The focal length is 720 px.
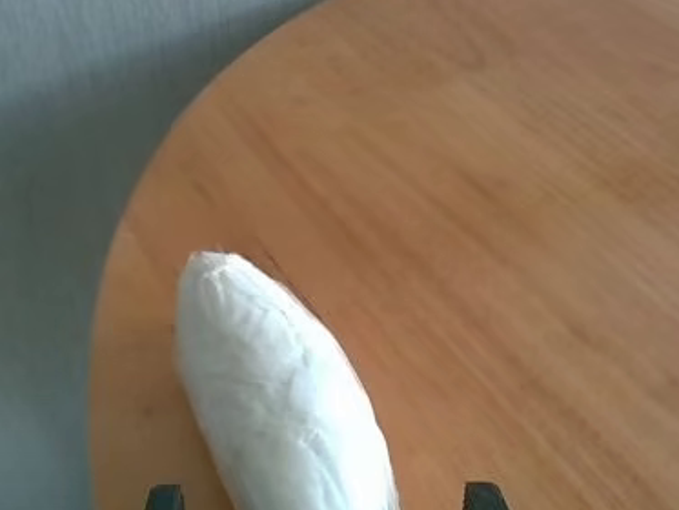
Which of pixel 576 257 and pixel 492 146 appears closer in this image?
pixel 576 257

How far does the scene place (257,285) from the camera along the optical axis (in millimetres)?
207

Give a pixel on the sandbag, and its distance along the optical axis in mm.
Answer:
(297, 461), 169 mm

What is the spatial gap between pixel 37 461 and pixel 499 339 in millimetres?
624

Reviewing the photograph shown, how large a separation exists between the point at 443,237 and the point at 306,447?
0.137 meters

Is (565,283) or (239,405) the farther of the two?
(565,283)

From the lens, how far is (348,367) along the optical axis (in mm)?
199

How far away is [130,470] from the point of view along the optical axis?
8.42 inches

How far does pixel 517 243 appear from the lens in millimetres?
287

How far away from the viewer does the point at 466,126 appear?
1.111 feet

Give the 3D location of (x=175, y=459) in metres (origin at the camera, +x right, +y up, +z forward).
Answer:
(-0.051, -0.064, 0.217)

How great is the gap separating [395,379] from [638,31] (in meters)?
0.263

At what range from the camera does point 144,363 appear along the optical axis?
0.795ft

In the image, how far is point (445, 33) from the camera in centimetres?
39.5

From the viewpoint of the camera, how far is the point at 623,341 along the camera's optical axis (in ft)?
0.835

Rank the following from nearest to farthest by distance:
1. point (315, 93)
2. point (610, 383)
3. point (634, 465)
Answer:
point (634, 465)
point (610, 383)
point (315, 93)

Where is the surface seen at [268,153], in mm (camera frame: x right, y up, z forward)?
(-32, 45, 323)

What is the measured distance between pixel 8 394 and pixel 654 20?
0.580m
